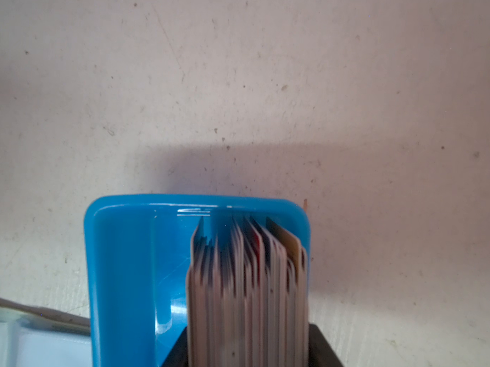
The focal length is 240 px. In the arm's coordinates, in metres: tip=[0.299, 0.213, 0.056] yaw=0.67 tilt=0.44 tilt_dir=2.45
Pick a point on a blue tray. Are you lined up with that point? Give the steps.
Blue tray: at (124, 267)
Where the gripper would land: (242, 339)
Error right in the picture ≈ -0.056 m
Error up in the picture ≈ 0.023 m
Picture right, in the arm's axes = (cos(yaw), sin(yaw)) = (cos(0.67), sin(0.67)) = (0.784, 0.621)
Picture up, in the arm's axes = (-sin(yaw), cos(yaw)) = (-0.621, 0.784)
Move = error right · picture right + error up · picture up = -0.056 · (0.784, 0.621) + 0.023 · (-0.621, 0.784) = (-0.058, -0.017) m
Target = tip + move = (0.299, 0.213) + (-0.058, -0.017) = (0.241, 0.196) m
Length of the move = √((-0.058)² + (-0.017)²) = 0.060 m
Lined up (within 0.02 m)? 0.060 ≥ 0.02, so no
